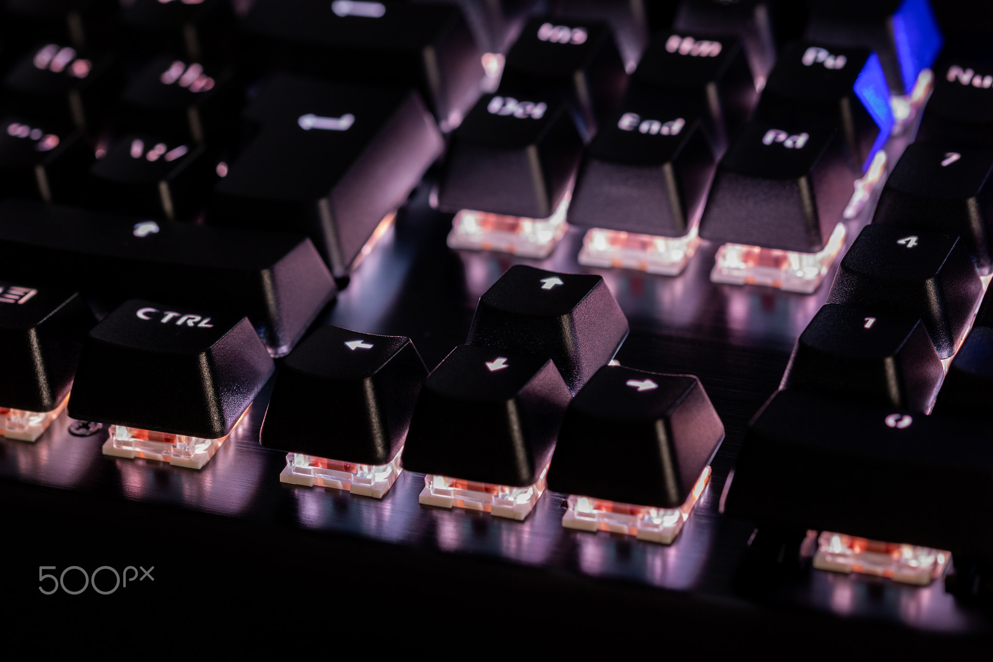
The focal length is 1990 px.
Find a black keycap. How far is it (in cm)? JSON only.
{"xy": [327, 162], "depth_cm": 25.8}
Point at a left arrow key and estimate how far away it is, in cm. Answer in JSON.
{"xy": [352, 408], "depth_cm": 21.4}
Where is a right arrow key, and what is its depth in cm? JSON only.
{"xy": [635, 453], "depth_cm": 20.6}
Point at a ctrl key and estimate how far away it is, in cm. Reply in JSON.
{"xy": [168, 381], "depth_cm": 22.2}
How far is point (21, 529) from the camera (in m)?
0.23
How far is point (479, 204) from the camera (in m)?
0.26
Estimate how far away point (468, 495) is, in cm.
21.6
